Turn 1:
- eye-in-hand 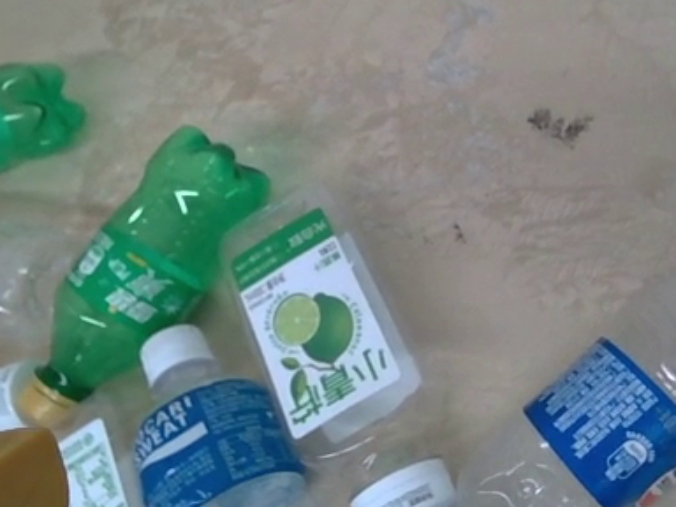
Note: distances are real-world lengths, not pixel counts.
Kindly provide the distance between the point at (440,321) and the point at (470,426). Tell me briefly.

Best guess: 50 mm.

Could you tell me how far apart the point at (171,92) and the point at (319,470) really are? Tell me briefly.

Straight line: 275 mm.

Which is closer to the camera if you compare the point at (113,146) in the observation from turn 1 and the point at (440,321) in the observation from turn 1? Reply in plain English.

The point at (440,321) in the observation from turn 1, I think.

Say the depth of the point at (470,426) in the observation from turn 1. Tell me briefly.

302 mm.

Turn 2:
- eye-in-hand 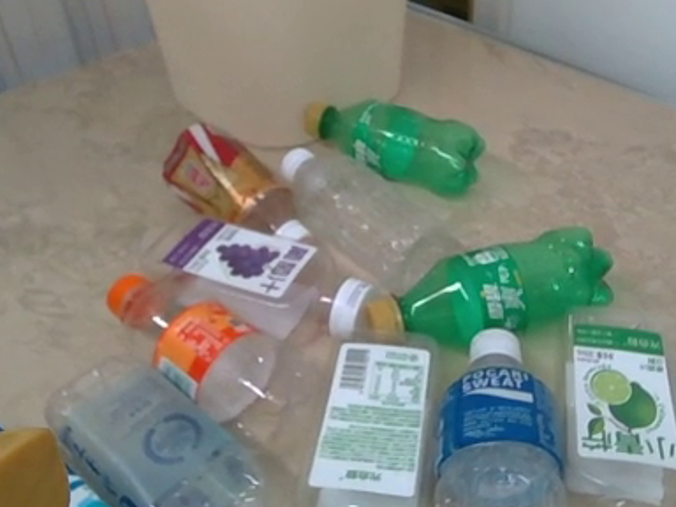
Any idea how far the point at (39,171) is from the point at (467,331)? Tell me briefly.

About 434 mm apart.

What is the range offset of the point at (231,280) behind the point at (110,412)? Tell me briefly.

90 mm, approximately.

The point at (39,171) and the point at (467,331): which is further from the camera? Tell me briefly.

That's the point at (39,171).

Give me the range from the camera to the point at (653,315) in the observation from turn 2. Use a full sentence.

The point at (653,315) in the observation from turn 2 sits about 465 mm away.

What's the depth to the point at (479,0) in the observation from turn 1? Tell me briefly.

Looks like 382 mm.

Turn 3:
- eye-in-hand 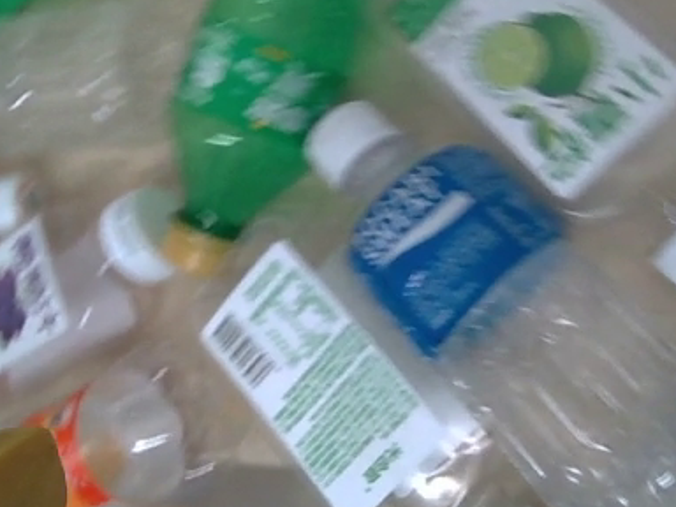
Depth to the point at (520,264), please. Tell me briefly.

I'd estimate 202 mm.

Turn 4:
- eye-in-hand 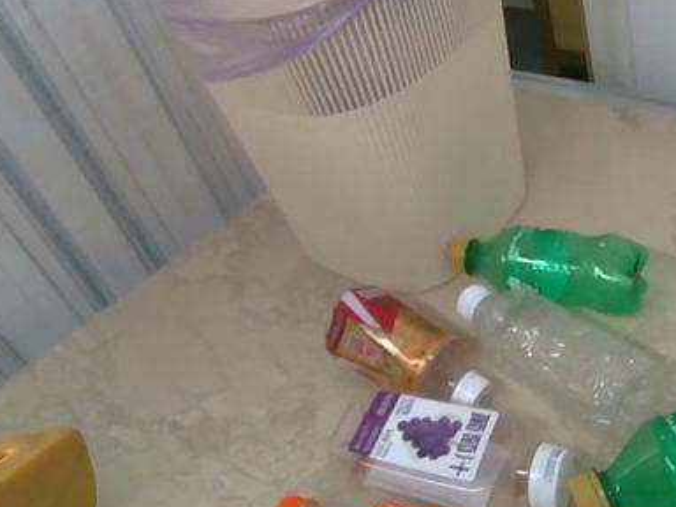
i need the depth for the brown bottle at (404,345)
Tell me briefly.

Roughly 506 mm from the viewpoint.

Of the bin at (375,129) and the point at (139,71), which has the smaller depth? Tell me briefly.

I'd say the bin at (375,129).

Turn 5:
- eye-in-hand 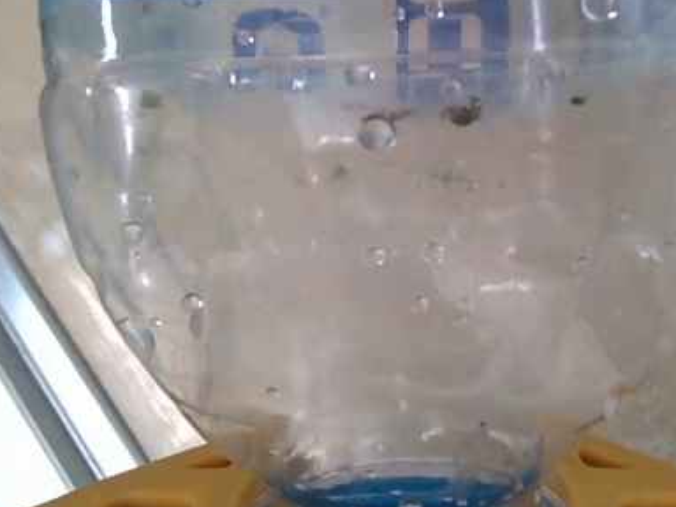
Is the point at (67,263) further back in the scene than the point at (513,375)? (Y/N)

Y

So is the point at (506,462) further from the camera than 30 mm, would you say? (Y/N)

Y

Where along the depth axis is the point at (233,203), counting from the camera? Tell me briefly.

That's 74 mm.

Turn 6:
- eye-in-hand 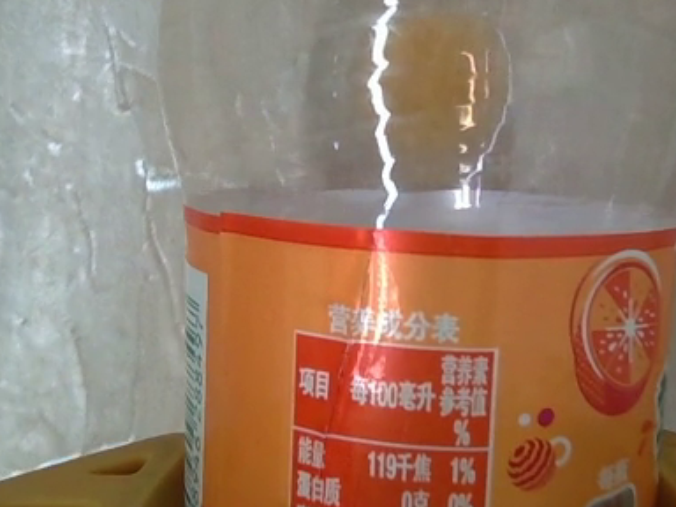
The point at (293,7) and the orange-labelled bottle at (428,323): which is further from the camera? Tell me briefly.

The point at (293,7) is further away.

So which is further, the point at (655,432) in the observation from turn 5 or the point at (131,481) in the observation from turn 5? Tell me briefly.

Farther: the point at (655,432) in the observation from turn 5

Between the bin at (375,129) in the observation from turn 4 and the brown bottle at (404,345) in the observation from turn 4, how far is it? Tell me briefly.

Roughly 161 mm.

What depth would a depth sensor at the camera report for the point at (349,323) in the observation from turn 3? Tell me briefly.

Close to 246 mm.

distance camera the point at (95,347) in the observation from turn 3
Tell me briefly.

I'd estimate 334 mm.

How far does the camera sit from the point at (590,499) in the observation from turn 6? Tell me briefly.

Its depth is about 62 mm.

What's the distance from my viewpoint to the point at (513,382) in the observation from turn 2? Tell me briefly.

I'd say 354 mm.

